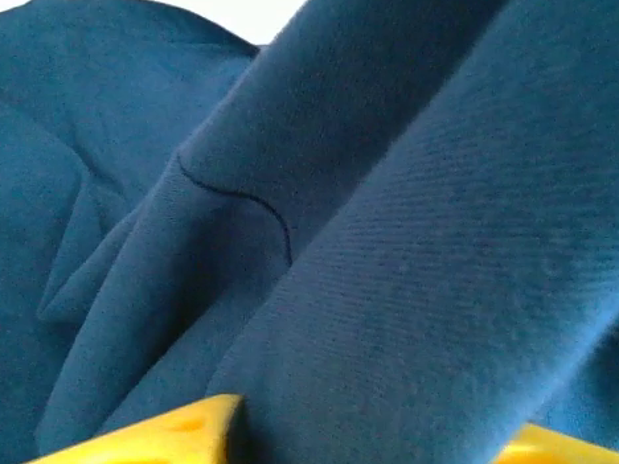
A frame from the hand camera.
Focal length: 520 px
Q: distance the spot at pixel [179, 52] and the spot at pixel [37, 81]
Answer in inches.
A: about 3.6 in
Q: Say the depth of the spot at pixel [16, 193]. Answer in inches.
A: about 10.2 in
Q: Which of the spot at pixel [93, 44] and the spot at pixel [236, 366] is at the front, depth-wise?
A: the spot at pixel [236, 366]
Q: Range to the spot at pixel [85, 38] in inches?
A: about 12.8 in
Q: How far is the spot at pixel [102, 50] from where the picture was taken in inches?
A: about 12.8 in
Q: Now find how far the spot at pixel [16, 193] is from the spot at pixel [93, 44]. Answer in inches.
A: about 4.7 in
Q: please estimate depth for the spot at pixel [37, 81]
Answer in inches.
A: about 11.5 in
